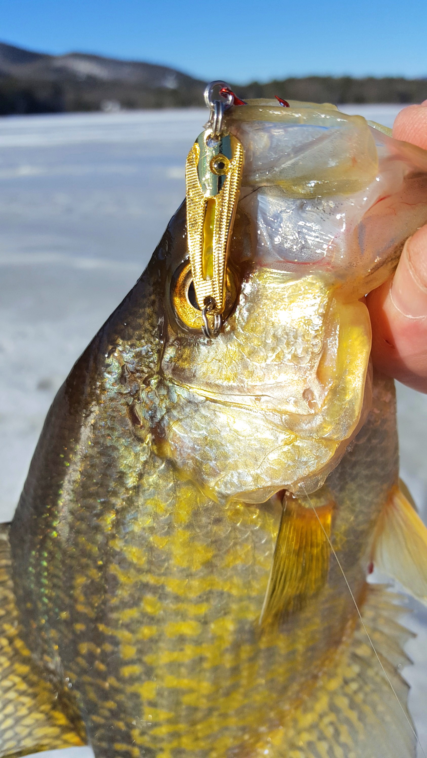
the hammered gold lure at pixel (212, 210) camera depth: 121 mm
camera-to-point at (358, 182) distance: 117 mm
the point at (229, 334) range from camera: 130 mm
direct distance the point at (229, 334)–the hammered gold lure at pixel (212, 210): 23 mm
the point at (255, 482) range from camera: 133 mm
